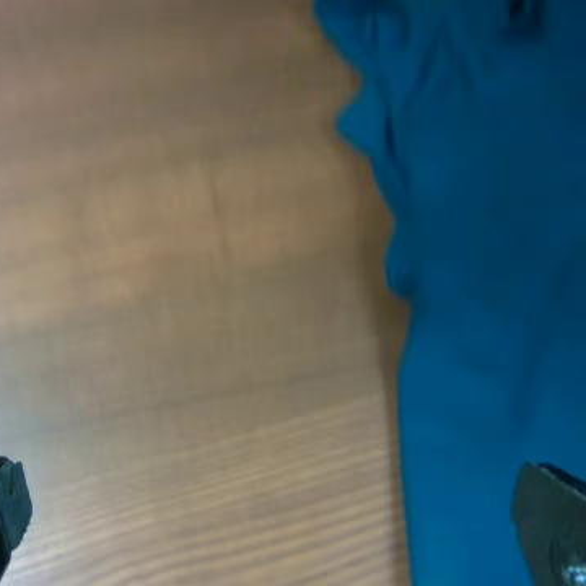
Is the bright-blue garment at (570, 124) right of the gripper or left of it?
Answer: Right
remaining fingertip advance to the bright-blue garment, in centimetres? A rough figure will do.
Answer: 37cm
